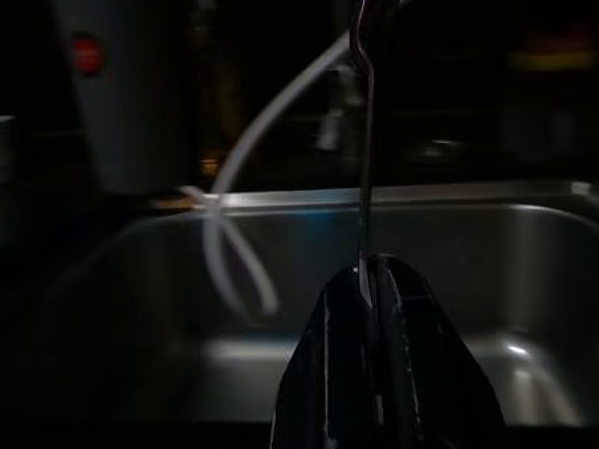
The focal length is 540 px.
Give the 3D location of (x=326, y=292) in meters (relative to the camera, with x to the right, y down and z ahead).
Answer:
(0.005, 0.011, 0.092)

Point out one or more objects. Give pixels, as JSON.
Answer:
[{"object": "thin metal utensil", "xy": [367, 138]}]

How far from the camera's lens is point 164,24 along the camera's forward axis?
0.575 metres

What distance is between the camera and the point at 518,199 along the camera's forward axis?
56.0 centimetres

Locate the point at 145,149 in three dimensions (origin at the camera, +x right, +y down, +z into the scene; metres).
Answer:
(-0.172, -0.085, 0.605)

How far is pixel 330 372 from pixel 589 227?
1.654ft

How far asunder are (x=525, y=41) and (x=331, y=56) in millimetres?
237

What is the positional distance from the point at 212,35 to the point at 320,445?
23.44 inches

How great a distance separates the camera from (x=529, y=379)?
0.539 m

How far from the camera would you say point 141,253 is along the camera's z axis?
23.81 inches

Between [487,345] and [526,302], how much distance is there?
0.066 meters

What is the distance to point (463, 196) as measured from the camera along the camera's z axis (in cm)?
57.6

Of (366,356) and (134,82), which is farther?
(134,82)

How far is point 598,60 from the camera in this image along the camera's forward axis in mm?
545

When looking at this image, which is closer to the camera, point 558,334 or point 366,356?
point 366,356

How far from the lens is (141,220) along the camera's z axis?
0.616m

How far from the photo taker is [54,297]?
486 mm
